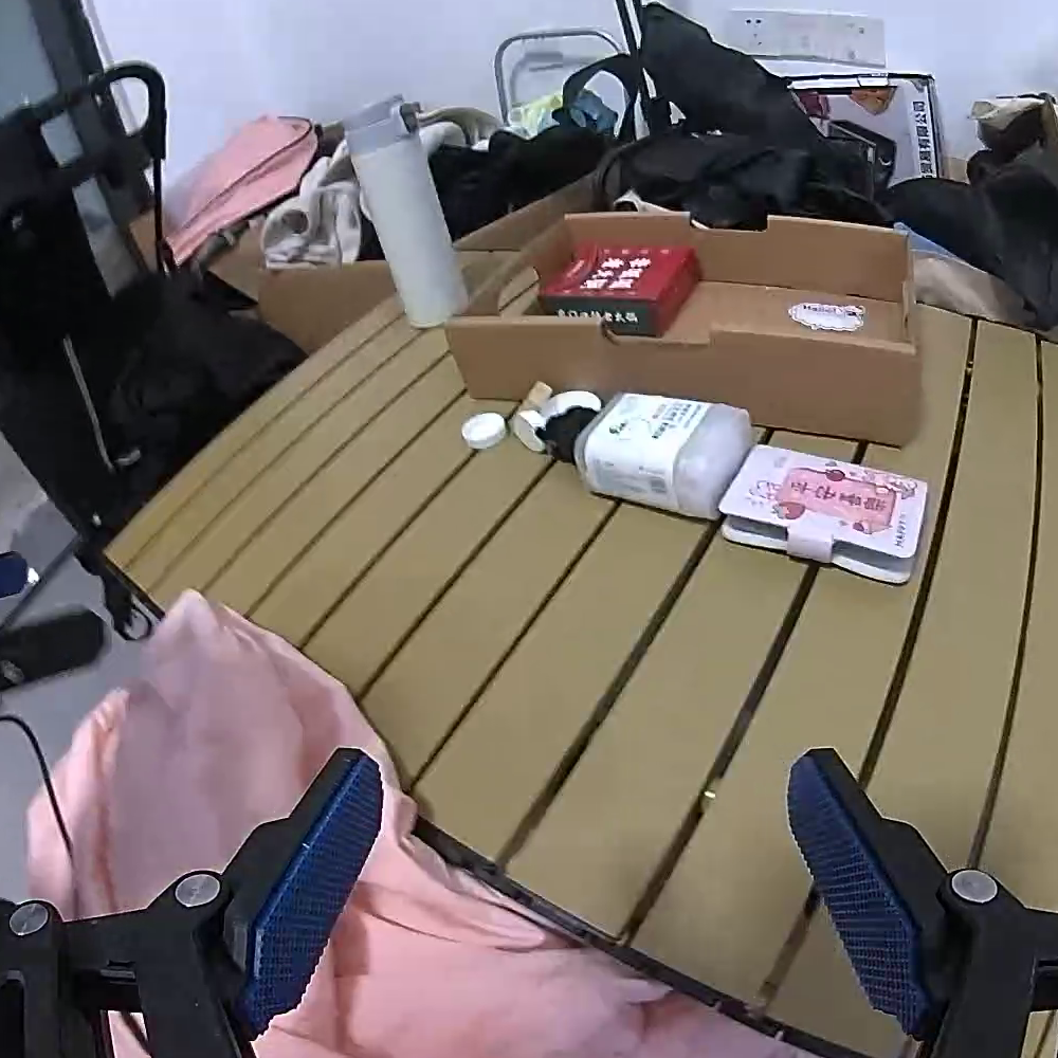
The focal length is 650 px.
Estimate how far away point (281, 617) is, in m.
0.363
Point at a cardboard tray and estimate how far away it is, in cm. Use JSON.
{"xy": [704, 363], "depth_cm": 37.3}
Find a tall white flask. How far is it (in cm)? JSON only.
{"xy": [404, 215], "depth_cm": 48.3}
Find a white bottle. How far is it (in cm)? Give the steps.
Pixel: (667, 445)
Edges: (584, 429), (739, 469)
Size in the image = sqrt((739 - 584)**2 + (469 - 429)**2) = 160 px
Physical size ~ 8.6 cm
Distance from the camera = focal length * physical size / size in the image = 650 * 8.6 / 160 = 34.9 cm
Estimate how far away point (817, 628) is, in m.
0.293
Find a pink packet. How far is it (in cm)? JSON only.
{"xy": [831, 511], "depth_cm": 31.1}
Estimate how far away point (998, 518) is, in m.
0.313
